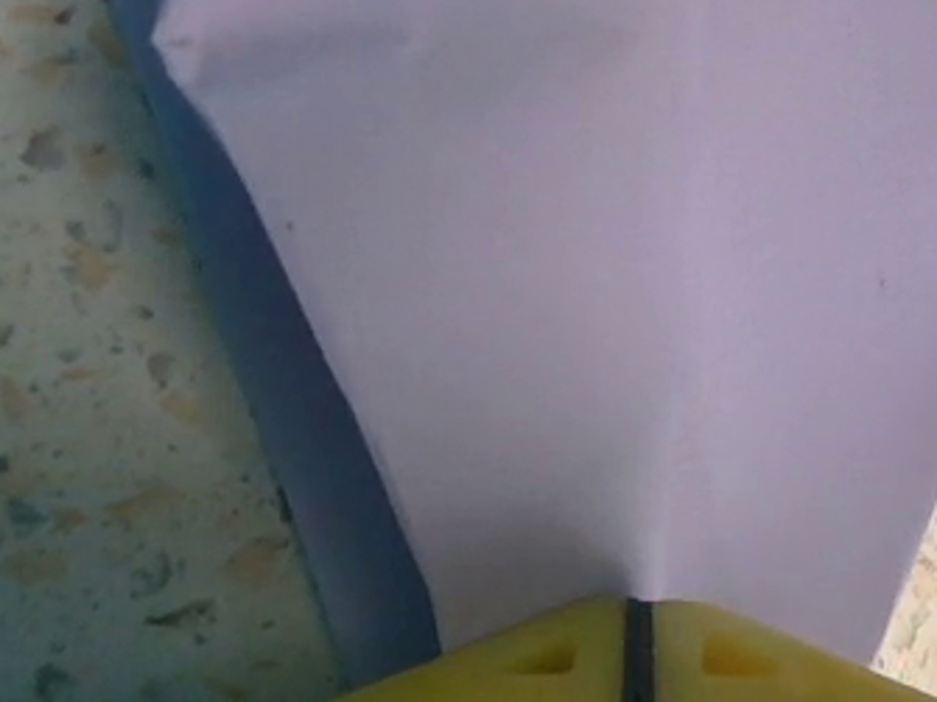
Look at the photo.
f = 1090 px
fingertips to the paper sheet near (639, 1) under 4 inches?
yep
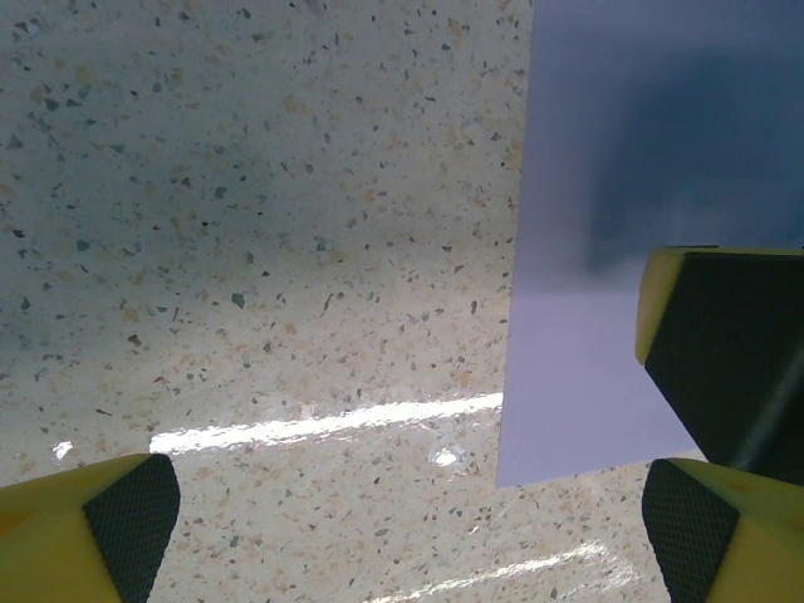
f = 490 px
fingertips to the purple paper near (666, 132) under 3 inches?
nope
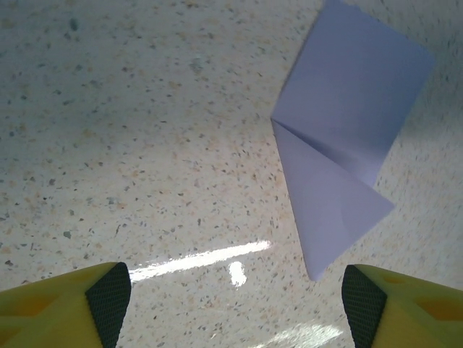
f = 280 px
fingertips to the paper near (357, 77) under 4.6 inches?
nope
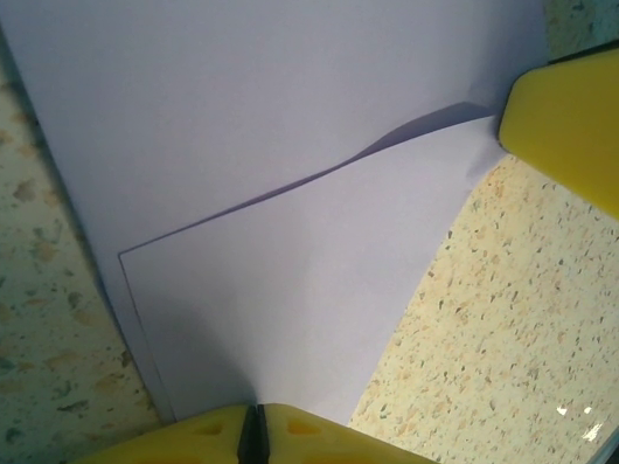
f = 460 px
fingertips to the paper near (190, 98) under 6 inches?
yep
